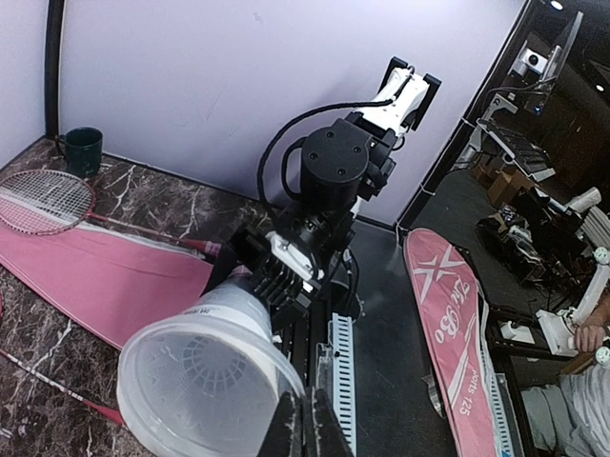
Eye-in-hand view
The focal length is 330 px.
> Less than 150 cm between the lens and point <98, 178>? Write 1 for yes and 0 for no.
1
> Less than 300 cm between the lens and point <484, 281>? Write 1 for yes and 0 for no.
1
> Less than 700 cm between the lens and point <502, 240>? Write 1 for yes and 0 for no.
1
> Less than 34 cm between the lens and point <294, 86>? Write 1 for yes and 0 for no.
0
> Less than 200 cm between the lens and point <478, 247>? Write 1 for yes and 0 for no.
0
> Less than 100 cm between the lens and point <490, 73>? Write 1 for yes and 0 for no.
1
